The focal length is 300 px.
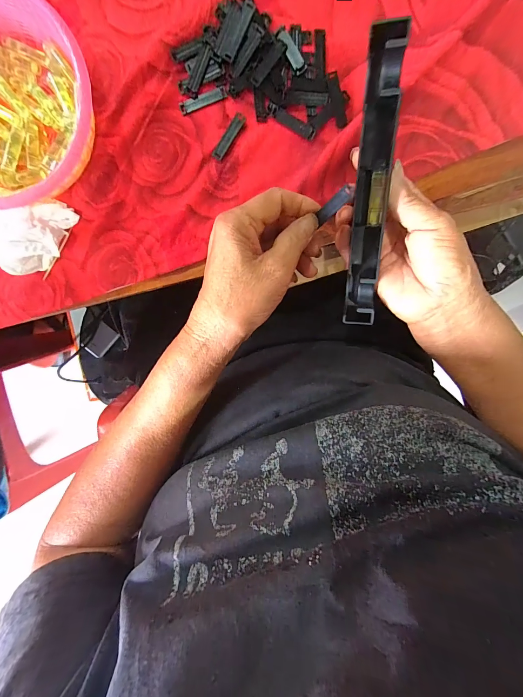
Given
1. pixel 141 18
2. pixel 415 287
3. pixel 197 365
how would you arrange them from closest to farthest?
pixel 197 365, pixel 415 287, pixel 141 18

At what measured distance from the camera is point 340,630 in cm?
13.0

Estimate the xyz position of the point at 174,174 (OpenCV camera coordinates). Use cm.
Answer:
(-8.6, -17.1, 29.5)

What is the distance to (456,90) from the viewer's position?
0.934 feet

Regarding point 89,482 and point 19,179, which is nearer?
point 89,482

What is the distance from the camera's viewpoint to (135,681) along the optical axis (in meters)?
0.129

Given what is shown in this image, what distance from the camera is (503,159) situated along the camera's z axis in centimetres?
29.6

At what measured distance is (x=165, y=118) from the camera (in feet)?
0.940

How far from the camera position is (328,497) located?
0.176 metres

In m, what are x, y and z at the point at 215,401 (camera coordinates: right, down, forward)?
(-0.042, 0.049, 0.275)

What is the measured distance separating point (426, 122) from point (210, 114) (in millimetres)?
208

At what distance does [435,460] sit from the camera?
19.1 centimetres

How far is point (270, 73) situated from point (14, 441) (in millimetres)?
676

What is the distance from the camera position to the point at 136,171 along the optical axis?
0.292 m

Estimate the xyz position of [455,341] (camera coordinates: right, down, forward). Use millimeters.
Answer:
(158, -6, 245)

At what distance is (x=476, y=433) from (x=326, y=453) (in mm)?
100

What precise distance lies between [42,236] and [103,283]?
2.40 inches

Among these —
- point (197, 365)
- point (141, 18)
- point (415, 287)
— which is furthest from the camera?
point (141, 18)

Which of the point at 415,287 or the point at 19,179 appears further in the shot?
the point at 19,179

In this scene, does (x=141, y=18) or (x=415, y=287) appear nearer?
(x=415, y=287)

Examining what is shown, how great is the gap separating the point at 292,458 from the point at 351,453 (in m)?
0.041

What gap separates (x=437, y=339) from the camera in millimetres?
251

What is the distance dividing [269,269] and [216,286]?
0.125 ft
